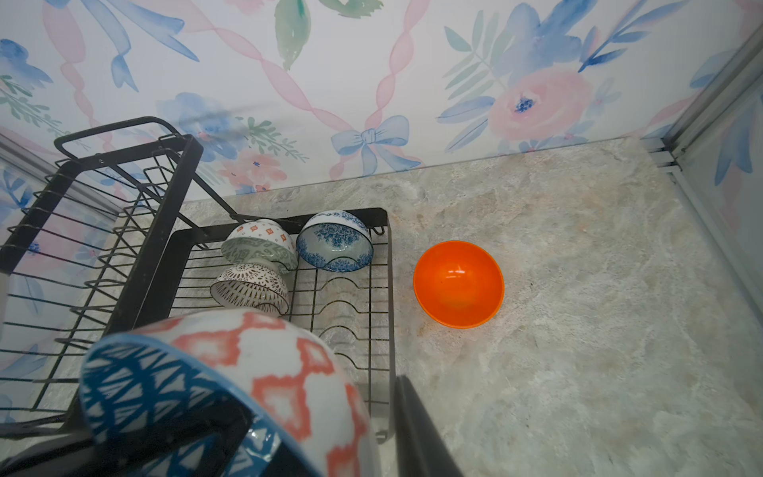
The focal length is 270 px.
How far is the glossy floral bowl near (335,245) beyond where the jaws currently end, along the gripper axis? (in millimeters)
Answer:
around 342 mm
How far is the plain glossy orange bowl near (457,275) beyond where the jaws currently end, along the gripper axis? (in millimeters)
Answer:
around 254 mm
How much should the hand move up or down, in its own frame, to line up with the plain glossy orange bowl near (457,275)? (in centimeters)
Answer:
down by 12.7 cm
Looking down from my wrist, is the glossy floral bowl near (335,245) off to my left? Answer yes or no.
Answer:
yes
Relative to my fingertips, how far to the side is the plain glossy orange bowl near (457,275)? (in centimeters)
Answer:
right by 14.1 cm
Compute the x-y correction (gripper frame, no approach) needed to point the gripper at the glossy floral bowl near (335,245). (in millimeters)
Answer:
left by 40 mm and down by 127 mm
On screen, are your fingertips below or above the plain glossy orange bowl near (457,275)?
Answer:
below
